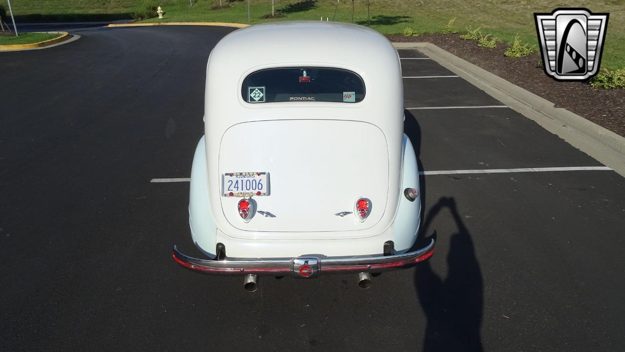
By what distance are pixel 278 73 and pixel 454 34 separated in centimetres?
1638

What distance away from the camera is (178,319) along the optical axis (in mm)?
3602

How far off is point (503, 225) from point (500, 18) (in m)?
25.2

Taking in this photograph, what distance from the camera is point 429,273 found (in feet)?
13.6

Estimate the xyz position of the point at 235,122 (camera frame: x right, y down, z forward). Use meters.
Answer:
(-0.64, -0.44, 3.62)

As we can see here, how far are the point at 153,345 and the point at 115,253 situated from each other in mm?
1420

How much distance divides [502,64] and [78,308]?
39.8 ft

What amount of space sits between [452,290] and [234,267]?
6.49ft

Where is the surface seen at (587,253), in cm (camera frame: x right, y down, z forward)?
(276, 78, 443)

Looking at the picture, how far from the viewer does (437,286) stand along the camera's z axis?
13.1ft

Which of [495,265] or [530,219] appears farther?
[530,219]

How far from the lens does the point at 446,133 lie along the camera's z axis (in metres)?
7.78

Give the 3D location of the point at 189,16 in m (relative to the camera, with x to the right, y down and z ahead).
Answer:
(-8.80, -11.34, 31.38)

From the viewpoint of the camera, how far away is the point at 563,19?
13023 millimetres

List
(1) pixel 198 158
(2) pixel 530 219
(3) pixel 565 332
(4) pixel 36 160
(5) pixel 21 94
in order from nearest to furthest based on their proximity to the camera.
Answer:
1. (3) pixel 565 332
2. (1) pixel 198 158
3. (2) pixel 530 219
4. (4) pixel 36 160
5. (5) pixel 21 94

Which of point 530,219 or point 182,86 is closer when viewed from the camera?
point 530,219

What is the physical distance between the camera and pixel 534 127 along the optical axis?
26.4ft

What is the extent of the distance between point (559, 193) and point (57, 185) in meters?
6.54

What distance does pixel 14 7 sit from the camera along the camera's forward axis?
4141 cm

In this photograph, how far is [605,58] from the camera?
496 inches

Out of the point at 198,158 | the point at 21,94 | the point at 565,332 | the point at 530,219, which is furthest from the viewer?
the point at 21,94

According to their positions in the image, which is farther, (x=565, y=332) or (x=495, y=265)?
(x=495, y=265)

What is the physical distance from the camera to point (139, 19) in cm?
3494
